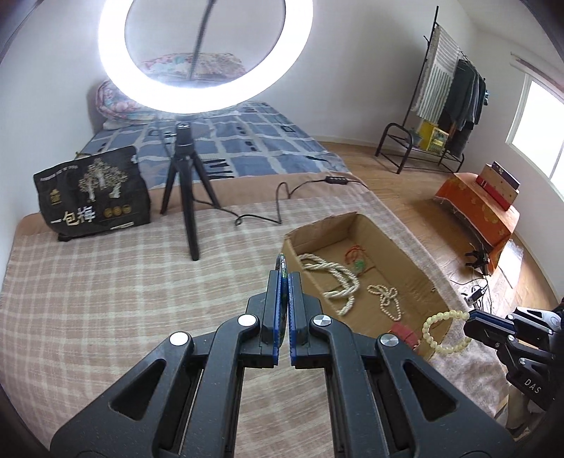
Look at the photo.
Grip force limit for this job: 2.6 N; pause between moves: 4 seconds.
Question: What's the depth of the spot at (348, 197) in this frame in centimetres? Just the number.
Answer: 52.8

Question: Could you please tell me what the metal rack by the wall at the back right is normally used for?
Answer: It is normally used for hanging up clothes.

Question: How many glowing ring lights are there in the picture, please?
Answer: One ring light.

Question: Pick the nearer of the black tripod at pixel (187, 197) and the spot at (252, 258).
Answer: black tripod at pixel (187, 197)

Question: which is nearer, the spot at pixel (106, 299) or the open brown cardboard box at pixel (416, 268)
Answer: spot at pixel (106, 299)

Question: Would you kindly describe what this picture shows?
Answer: A robot gripper holds a string of pale beads beside an open brown box with more strands inside, on a checked cloth with a ring light on a tripod, a dark patterned bag and a bed behind.

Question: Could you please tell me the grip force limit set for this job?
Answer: The grip force limit is 2.6 N.

